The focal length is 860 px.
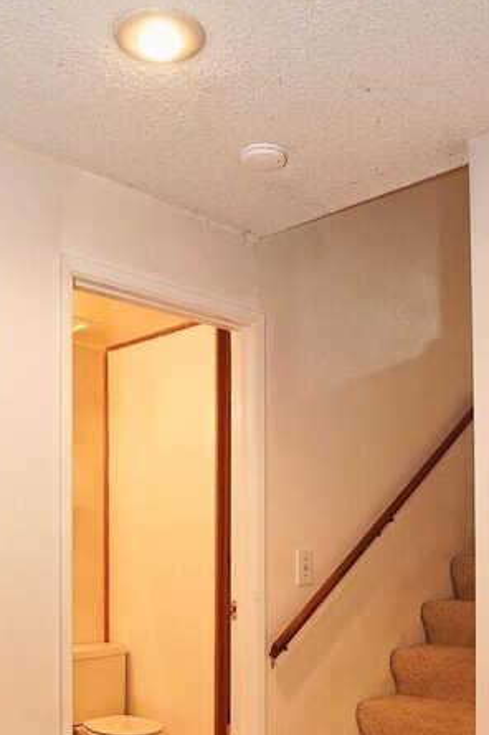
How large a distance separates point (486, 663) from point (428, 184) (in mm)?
2662

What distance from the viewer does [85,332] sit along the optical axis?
15.3 feet

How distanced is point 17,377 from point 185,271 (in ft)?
2.55

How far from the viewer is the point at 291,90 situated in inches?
90.2

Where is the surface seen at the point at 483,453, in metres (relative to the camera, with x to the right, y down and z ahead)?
(0.65, 0.24, 2.36)

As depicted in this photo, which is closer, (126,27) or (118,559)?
(126,27)

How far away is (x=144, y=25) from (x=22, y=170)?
0.69 metres

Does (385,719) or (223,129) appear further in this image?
(385,719)

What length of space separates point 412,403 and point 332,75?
2.01 meters

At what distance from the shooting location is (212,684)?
3825mm

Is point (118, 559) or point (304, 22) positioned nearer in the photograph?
point (304, 22)

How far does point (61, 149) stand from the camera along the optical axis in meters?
2.59

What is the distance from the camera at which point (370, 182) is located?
9.30 ft

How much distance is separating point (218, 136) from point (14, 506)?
1157mm

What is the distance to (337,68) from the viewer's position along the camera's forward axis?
7.24 ft

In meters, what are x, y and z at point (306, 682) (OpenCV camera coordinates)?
(0.24, 1.20, 3.13)

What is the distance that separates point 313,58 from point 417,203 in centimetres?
213

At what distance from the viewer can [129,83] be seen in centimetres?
225

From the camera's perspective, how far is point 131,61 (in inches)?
85.4

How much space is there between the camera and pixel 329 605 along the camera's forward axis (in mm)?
3316

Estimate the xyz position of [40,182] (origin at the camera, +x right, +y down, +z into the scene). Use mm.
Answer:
(-584, -510, 2597)

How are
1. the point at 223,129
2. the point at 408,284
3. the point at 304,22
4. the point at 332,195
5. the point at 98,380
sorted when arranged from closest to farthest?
the point at 304,22, the point at 223,129, the point at 332,195, the point at 408,284, the point at 98,380

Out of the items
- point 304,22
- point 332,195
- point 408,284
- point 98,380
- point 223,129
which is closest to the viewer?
point 304,22
